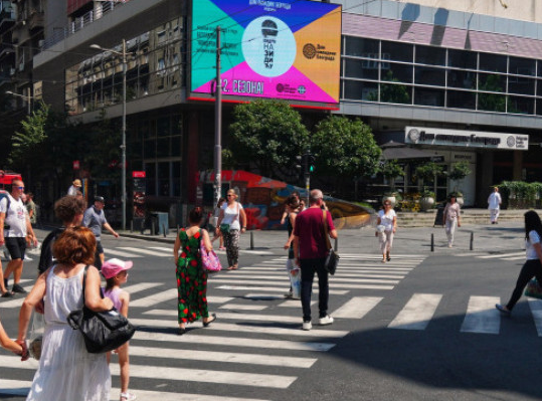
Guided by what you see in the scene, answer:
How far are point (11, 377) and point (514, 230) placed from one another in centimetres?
3059

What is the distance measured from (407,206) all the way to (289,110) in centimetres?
788

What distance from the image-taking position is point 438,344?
30.8 feet

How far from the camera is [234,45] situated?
38377 mm

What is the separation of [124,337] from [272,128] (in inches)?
1229

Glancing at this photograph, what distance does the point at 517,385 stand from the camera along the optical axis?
737 cm

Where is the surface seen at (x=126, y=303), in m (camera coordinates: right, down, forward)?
(-1.25, 0.89, 6.88)

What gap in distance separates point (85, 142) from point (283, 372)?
41256 millimetres

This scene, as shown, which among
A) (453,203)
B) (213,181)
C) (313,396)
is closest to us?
(313,396)

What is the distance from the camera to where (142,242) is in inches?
1186

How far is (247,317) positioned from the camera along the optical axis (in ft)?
37.6

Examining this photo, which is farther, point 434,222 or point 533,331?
point 434,222

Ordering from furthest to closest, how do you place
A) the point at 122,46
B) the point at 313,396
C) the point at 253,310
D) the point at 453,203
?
the point at 122,46, the point at 453,203, the point at 253,310, the point at 313,396

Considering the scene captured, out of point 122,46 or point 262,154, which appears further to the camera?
point 122,46

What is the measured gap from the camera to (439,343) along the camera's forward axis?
31.0ft

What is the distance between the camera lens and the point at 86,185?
42817 mm

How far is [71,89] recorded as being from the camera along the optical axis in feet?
182

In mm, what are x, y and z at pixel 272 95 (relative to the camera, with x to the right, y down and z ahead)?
(67, -5100, 38960)

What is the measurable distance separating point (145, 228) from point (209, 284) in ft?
73.0

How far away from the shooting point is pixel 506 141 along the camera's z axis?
1739 inches

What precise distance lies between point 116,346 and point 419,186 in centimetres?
4144

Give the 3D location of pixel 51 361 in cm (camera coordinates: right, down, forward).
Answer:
(-137, 101, 499)
